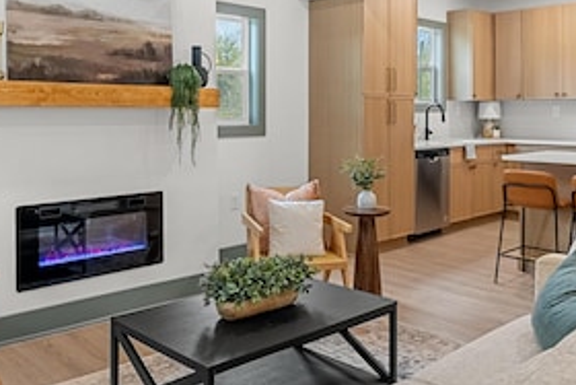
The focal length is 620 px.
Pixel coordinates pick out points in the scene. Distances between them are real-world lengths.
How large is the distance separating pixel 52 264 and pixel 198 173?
1182mm

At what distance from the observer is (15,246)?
3.57 m

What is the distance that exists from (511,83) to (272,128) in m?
3.62

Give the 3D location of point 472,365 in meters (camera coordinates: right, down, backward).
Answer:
(0.64, 0.59, -2.32)

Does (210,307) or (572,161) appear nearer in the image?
(210,307)

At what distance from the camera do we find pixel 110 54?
12.4ft

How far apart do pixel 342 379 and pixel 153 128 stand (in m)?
2.15

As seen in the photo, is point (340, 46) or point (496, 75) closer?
point (340, 46)

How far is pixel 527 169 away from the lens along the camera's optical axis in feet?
17.3

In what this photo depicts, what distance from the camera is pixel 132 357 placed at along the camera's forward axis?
250cm

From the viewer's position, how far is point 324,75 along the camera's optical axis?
5858 millimetres

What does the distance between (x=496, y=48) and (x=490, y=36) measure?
175 mm

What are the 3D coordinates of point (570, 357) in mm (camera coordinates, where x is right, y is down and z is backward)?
(518, 292, -1216)

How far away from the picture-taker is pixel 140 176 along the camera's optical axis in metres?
4.12

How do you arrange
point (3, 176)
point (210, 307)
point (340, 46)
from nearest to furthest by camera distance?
point (210, 307)
point (3, 176)
point (340, 46)

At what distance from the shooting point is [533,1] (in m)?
7.56

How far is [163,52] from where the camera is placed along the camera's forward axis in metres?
4.08

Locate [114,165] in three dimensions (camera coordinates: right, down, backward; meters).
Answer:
(-1.13, -0.19, -3.97)

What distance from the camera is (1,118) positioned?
3.42 m

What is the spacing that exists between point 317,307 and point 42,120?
6.59ft

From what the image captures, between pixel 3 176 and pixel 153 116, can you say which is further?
pixel 153 116

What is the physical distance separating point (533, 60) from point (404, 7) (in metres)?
2.46

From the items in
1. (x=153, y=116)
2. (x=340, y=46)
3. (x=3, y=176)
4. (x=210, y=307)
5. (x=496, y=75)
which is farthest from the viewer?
(x=496, y=75)
